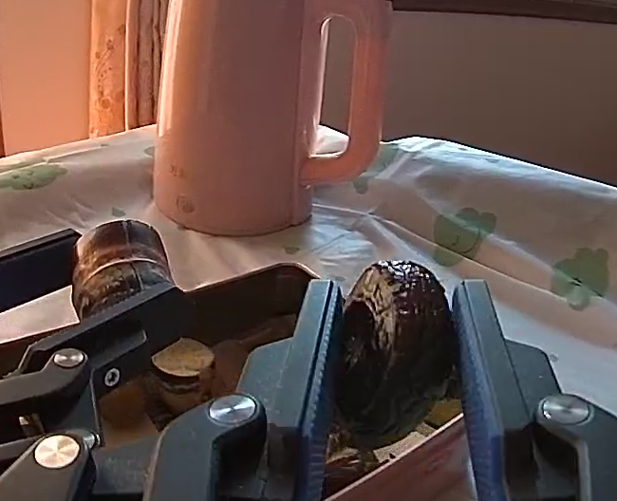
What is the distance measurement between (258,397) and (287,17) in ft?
1.17

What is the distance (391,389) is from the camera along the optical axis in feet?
0.36

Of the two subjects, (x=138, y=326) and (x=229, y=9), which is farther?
(x=229, y=9)

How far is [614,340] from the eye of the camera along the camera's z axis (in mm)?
338

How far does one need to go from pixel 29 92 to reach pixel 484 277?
944mm

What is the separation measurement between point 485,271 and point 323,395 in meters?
0.33

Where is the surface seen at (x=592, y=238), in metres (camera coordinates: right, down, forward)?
(0.208, -0.003, 0.395)

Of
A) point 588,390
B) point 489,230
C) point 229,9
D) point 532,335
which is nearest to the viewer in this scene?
point 588,390

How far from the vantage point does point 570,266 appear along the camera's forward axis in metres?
0.39

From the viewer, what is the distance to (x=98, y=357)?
13.7 cm

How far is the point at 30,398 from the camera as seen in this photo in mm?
113

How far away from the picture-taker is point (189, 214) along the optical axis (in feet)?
1.50

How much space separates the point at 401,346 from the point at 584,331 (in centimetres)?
28.5

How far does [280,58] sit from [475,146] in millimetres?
1312

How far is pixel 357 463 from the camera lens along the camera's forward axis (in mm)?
239

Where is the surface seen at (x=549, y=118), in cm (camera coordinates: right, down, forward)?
(76.7, -41.1, 171.3)

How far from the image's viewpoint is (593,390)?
300mm

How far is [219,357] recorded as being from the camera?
12.93 inches

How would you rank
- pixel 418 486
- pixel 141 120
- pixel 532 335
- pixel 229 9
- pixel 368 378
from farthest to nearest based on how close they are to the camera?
pixel 141 120 > pixel 229 9 > pixel 532 335 > pixel 418 486 > pixel 368 378

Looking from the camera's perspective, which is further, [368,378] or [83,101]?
[83,101]

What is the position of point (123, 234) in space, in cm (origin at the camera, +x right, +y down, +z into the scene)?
(-5.8, -0.3, 17.7)

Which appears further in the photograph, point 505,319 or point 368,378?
point 505,319

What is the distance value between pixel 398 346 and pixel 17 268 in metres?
0.12
